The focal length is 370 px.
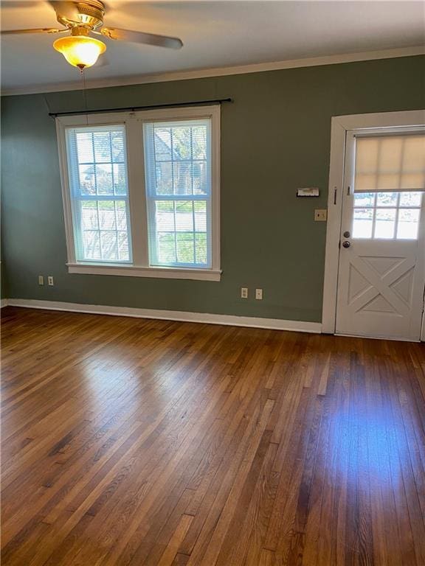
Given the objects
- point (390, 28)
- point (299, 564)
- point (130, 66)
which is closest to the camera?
point (299, 564)

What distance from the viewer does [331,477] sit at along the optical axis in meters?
1.90

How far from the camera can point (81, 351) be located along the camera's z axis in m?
3.53

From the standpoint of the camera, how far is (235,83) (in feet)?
12.3

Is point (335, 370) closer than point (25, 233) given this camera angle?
Yes

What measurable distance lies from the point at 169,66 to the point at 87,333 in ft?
9.30

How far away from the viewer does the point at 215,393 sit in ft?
8.97

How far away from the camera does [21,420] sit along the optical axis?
7.90ft

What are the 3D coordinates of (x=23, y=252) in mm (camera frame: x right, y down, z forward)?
(-2465, -400, 4895)

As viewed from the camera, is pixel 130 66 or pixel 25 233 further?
pixel 25 233

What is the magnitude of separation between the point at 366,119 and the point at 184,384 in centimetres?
285

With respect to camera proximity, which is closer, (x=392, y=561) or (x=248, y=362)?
(x=392, y=561)

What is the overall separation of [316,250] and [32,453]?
2.97 m

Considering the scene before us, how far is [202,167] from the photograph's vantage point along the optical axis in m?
4.01

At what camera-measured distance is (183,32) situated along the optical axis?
2.87 m

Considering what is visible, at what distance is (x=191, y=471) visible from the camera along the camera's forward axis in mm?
1947

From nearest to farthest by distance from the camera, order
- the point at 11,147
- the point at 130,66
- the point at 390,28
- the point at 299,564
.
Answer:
1. the point at 299,564
2. the point at 390,28
3. the point at 130,66
4. the point at 11,147

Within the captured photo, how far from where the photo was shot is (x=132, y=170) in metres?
4.21

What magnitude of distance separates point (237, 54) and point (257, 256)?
6.24 feet

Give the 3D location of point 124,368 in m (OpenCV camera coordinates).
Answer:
(-0.75, 0.72, 3.17)

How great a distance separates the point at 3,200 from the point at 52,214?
2.44 ft

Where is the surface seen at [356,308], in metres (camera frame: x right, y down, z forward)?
(1.46, 0.26, 3.80)

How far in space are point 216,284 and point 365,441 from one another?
2.36m
